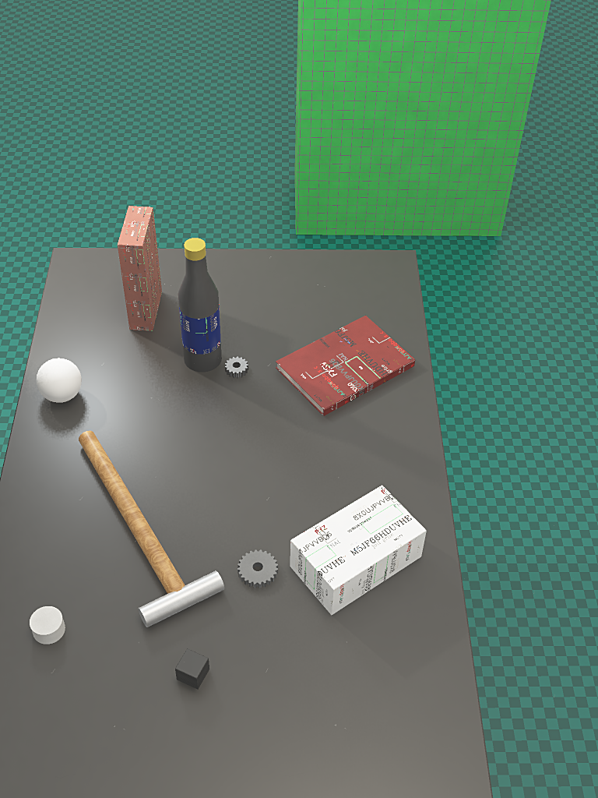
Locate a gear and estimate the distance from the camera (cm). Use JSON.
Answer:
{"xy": [258, 576], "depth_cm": 133.1}

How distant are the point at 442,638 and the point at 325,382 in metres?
0.452

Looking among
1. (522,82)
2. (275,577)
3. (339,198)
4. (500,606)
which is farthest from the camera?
(339,198)

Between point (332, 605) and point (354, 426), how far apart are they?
324 mm

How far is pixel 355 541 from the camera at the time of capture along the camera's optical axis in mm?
1308

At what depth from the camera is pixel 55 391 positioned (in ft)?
4.916

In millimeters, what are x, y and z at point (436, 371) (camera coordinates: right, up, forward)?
(347, 70, 2558)

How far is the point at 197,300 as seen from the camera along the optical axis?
4.865 ft

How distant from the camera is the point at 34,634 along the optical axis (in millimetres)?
1262

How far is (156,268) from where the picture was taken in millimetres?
1650

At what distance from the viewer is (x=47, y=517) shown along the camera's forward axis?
139.9 centimetres

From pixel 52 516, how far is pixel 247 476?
0.907 ft

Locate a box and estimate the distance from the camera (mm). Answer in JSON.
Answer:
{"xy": [357, 549], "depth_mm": 1300}

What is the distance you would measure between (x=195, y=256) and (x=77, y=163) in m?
1.845

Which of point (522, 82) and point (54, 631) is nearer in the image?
point (54, 631)

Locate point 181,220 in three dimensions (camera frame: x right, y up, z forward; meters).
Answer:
(-0.340, 0.517, 2.942)

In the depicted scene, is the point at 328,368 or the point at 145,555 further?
the point at 328,368

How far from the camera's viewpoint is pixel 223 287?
172.5cm

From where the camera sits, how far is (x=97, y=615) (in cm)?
129.9
